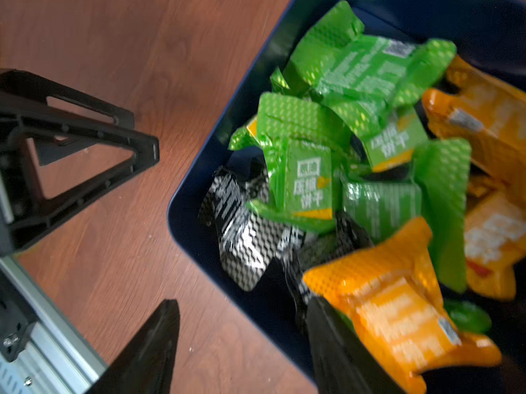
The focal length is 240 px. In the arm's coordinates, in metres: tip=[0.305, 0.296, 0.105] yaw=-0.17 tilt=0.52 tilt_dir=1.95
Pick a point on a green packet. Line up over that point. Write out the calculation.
Green packet: at (380, 204)
Where the gripper would land: (276, 261)
Error right in the image ~ 0.059 m
Error up in the image ~ 0.036 m
Image right, in the arm's axes = (cos(yaw), sin(yaw)) = (cos(-0.17), sin(-0.17)) = (0.986, -0.169)
Image up, in the arm's axes = (-sin(yaw), cos(yaw)) = (0.169, 0.986)
Move = error right * image right + error up * image up = 0.059 * (0.986, -0.169) + 0.036 * (0.169, 0.986) = (0.064, 0.026) m
Target = tip + move = (0.305, 0.296) + (0.064, 0.026) = (0.369, 0.322) m
Distance to move = sqrt(0.064**2 + 0.026**2) = 0.069 m
Lined up before the move (within 0.02 m)? 0.069 >= 0.02, so no
